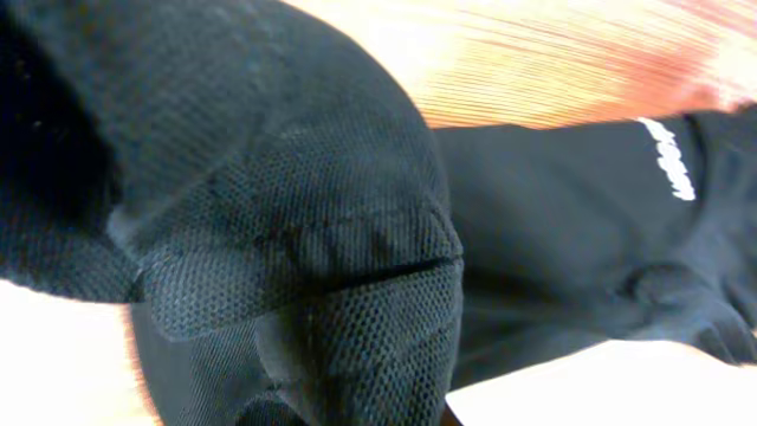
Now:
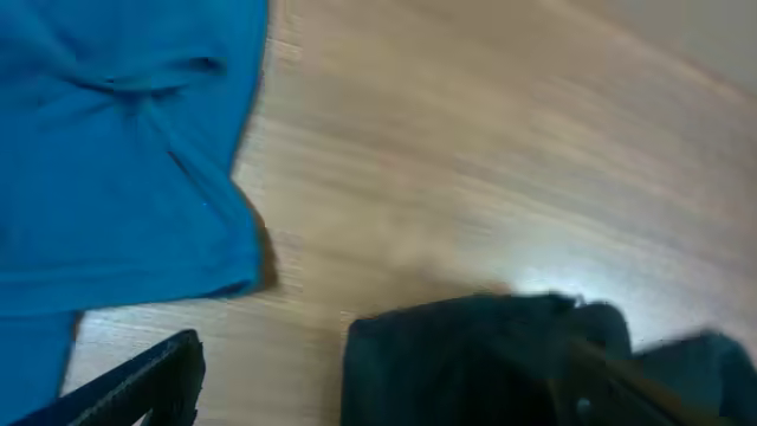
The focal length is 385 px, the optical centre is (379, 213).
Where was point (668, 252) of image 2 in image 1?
[690, 20]
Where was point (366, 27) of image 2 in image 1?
out of view
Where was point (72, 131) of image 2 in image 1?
out of view
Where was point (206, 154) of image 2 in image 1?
out of view
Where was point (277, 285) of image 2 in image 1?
out of view
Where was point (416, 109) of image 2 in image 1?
out of view
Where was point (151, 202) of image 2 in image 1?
out of view
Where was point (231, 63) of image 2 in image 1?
out of view
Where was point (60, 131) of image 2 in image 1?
out of view
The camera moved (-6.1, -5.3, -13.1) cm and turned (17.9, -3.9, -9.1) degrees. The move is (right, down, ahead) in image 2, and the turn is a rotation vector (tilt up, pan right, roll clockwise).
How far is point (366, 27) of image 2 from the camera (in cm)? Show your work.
Match in image 1: out of view, so can't triangulate
Depth ≈ 32.8 cm
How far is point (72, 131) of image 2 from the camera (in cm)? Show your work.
Match in image 1: out of view, so can't triangulate
Depth ≈ 23.6 cm
